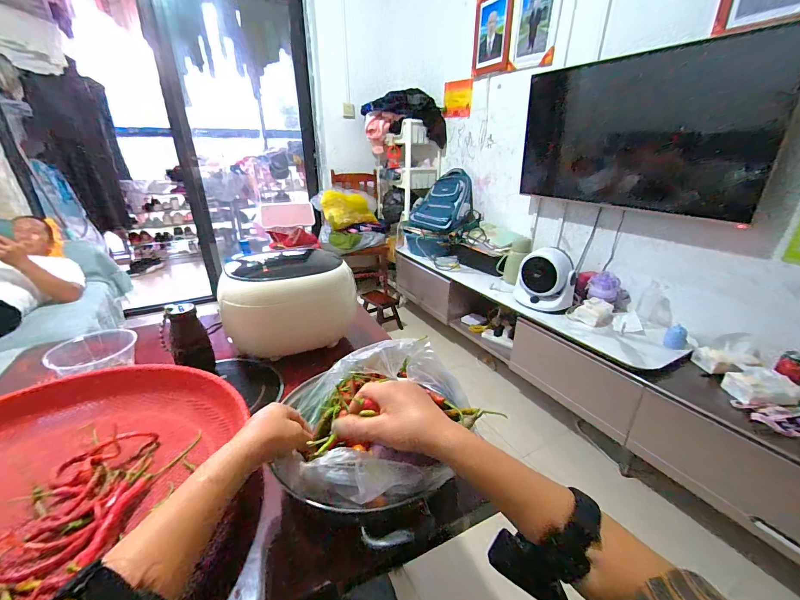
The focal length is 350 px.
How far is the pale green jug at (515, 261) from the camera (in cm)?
182.0
